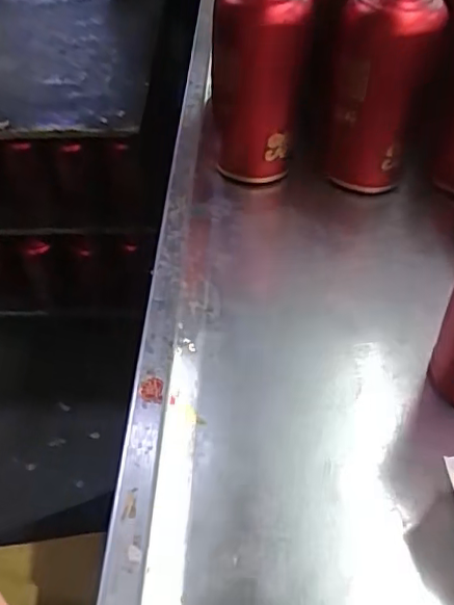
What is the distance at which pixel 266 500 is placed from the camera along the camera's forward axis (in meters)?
0.363

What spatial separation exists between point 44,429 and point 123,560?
35.87 inches

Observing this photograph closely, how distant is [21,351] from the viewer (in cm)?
118.8

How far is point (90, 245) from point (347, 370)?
2.768ft

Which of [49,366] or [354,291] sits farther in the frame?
[49,366]

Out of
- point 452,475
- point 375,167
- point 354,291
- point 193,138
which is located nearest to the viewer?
point 452,475

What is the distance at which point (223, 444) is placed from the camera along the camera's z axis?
15.36 inches

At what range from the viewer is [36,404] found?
1.191m

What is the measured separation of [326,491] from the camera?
369 mm

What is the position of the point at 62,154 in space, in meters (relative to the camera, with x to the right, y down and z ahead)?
(-0.291, -0.263, 1.077)

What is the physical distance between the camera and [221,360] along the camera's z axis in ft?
1.422

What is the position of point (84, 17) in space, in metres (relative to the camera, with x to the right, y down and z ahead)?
(-0.296, -0.593, 1.256)

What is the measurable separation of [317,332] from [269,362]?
4.5cm

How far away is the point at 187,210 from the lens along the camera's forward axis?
1.778 ft

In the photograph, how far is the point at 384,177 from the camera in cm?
57.0

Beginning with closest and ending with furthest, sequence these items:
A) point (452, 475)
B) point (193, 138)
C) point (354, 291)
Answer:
point (452, 475) → point (354, 291) → point (193, 138)

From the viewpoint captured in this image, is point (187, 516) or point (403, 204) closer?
point (187, 516)

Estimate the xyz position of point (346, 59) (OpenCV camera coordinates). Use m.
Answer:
(0.102, -0.206, 0.515)

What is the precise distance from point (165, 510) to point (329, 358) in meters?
0.156

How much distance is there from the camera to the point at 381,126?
54.4 centimetres

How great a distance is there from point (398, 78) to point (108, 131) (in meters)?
0.607

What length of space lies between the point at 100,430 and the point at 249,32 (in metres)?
0.852

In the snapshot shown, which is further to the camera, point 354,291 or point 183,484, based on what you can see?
point 354,291
